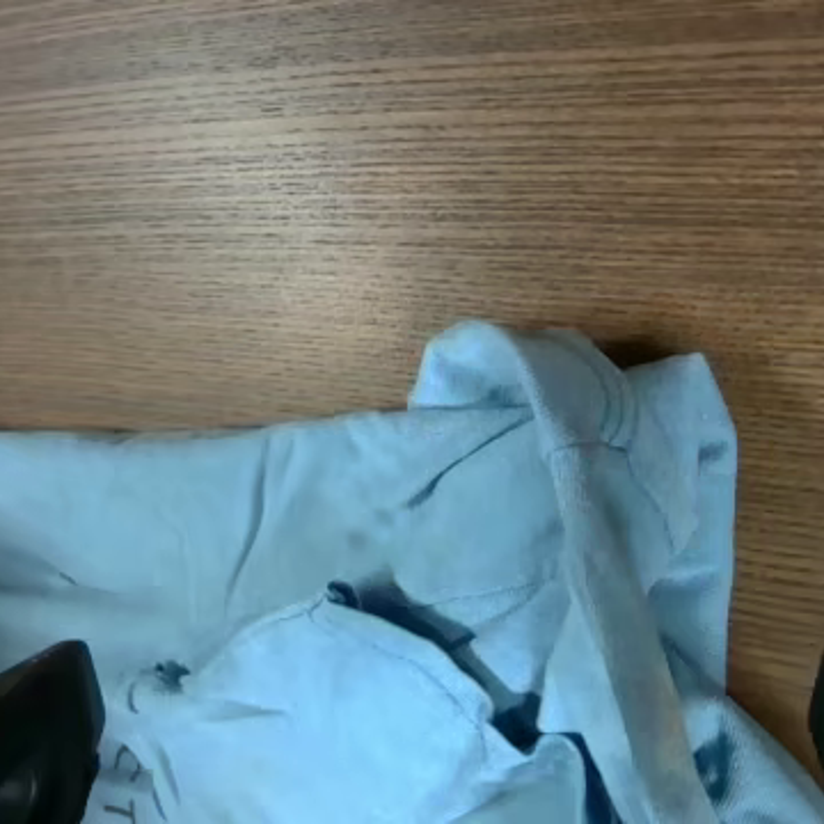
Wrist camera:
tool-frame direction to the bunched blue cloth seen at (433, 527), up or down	Down
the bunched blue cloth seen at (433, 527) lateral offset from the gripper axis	Left by 1.1 centimetres
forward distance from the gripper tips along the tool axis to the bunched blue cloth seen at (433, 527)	9.2 centimetres
